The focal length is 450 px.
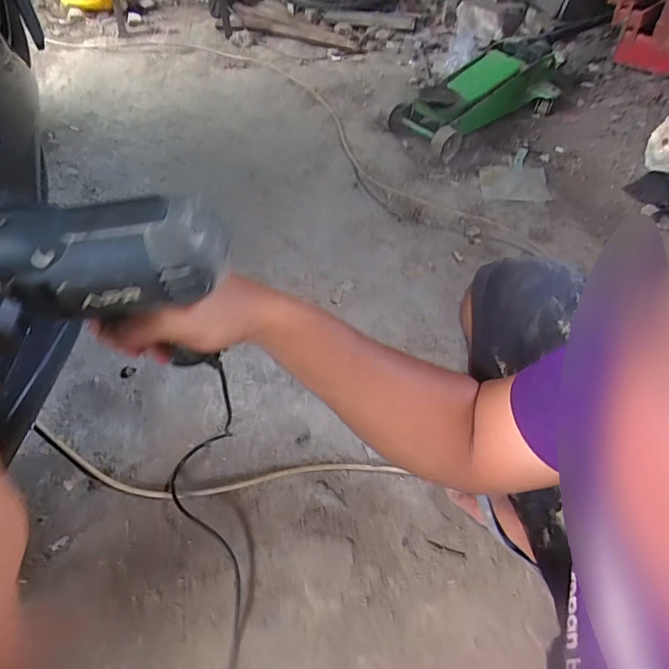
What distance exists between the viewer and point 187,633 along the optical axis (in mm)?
601

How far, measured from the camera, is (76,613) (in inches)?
23.20

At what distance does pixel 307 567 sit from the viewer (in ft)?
2.081

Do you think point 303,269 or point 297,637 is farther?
point 303,269

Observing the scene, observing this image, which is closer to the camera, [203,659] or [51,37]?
[203,659]

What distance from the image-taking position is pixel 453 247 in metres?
1.072

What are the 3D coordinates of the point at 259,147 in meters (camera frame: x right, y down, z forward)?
(-0.203, -0.502, 1.207)

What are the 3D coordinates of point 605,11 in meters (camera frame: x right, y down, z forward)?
(0.889, -1.058, 1.470)

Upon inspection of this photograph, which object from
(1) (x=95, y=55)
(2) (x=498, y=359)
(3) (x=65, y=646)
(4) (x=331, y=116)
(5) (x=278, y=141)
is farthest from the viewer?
(1) (x=95, y=55)

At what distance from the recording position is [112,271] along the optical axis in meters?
0.258

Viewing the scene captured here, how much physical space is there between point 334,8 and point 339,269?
1266 millimetres

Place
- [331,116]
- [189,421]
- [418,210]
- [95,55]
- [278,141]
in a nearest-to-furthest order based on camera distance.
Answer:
[189,421] → [418,210] → [278,141] → [331,116] → [95,55]

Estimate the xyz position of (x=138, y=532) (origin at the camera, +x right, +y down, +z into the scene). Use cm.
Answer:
(-28.8, 29.1, 65.9)

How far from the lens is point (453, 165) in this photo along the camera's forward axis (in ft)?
4.151

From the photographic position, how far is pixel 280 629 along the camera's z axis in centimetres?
60.0

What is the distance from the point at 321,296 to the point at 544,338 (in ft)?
1.889

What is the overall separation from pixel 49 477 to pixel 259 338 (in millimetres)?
553

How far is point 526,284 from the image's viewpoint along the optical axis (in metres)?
0.426

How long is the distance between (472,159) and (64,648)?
1346mm

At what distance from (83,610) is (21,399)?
315 mm

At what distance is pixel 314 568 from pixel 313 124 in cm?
125.8

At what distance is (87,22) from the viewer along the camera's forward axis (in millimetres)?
1687

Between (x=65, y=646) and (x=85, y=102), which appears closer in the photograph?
(x=65, y=646)
